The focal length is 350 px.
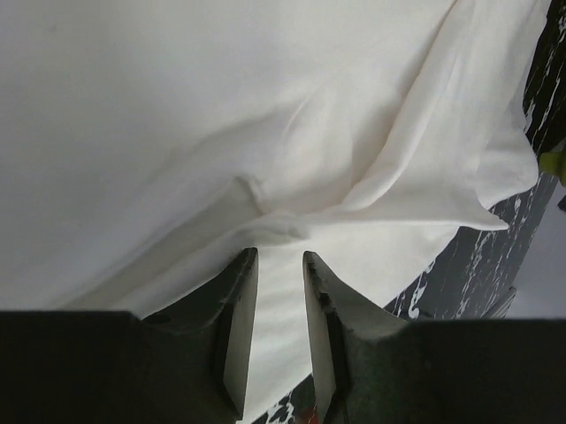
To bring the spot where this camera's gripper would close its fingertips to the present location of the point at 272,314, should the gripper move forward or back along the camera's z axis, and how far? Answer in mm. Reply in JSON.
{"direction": "forward", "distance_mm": 26}

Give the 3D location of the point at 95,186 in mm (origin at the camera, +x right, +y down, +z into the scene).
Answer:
(-55, -8, 100)

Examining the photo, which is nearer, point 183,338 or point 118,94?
point 183,338

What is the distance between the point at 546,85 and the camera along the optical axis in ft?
1.08

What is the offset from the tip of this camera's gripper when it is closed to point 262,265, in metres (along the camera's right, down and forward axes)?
(-0.008, 0.004, 0.009)

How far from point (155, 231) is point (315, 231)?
78 millimetres

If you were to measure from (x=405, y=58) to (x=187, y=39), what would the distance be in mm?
113

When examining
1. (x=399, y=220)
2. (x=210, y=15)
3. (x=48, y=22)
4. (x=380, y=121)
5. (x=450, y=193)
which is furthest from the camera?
(x=450, y=193)

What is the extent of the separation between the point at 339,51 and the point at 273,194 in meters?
0.06

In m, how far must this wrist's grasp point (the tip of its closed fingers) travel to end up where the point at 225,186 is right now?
0.04

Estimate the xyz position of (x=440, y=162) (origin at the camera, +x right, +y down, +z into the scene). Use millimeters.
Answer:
(102, -35, 224)

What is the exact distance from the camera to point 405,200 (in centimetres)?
20.9

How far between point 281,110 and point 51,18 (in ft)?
0.24

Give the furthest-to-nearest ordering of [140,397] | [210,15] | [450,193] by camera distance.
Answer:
[450,193]
[210,15]
[140,397]

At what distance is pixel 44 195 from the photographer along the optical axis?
0.09 m

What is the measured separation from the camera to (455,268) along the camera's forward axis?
37.2 centimetres

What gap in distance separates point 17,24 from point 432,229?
239mm

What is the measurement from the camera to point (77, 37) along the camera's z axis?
86 millimetres

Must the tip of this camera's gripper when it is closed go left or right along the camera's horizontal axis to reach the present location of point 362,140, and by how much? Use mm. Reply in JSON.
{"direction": "right", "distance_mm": 40}

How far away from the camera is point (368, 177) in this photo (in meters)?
0.18

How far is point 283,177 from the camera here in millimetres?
146

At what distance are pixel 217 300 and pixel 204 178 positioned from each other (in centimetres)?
4.7

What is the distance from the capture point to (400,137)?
0.18m

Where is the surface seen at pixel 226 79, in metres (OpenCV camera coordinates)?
(-0.019, -0.045, 0.114)

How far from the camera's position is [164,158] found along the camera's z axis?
11.0 cm

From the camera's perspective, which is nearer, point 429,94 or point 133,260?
point 133,260

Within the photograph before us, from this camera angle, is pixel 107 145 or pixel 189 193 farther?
pixel 189 193
